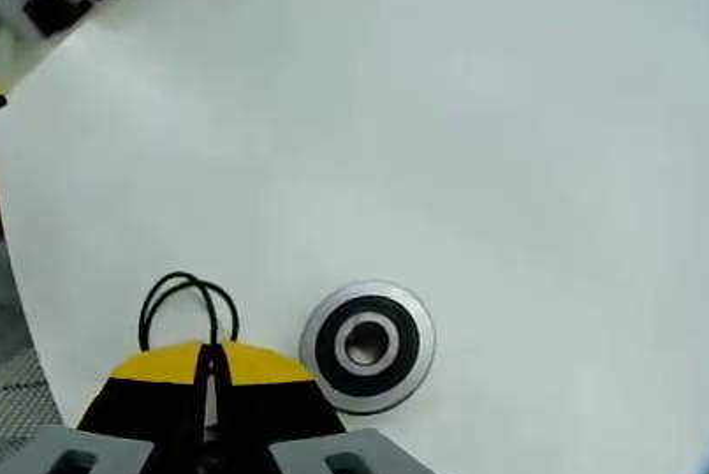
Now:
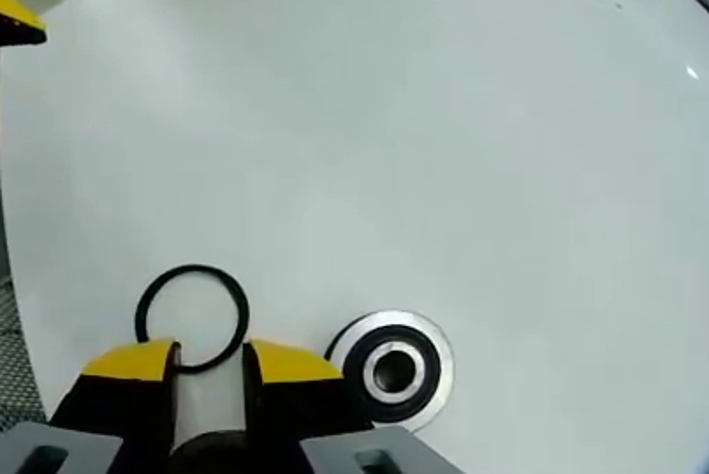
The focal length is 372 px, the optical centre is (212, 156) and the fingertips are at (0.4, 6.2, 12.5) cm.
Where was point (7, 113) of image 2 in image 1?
[2, 177]
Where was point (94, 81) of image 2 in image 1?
[72, 130]
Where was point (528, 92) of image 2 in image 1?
[482, 33]
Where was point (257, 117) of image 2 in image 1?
[220, 127]
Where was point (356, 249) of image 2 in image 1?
[324, 230]
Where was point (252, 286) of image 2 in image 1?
[233, 285]
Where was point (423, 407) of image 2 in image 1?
[404, 377]
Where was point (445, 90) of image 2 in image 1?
[397, 56]
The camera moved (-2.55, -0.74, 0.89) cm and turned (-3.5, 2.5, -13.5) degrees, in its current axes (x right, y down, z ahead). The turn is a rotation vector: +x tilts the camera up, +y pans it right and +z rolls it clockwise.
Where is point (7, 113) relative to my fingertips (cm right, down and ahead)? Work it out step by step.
In image 1: (2, 177)
Lens distortion: too large to triangulate
Estimated depth ≈ 27.5 cm
Right of the camera ≈ -17.0 cm
Down from the camera ≈ -3.5 cm
Offset = (right, down, depth) − fingertips = (-17.0, -3.5, 27.5) − (0.4, 6.2, 12.5) = (-17.4, -9.7, 15.0) cm
Is that point where the fingertips would close? no
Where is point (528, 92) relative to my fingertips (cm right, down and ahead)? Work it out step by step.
In image 1: (482, 33)
Lens distortion: too large to triangulate
Estimated depth ≈ 16.0 cm
Right of the camera ≈ 18.9 cm
Down from the camera ≈ -3.8 cm
Offset = (right, down, depth) − fingertips = (18.9, -3.8, 16.0) − (0.4, 6.2, 12.5) = (18.5, -10.0, 3.5) cm
Is that point where the fingertips would close? no
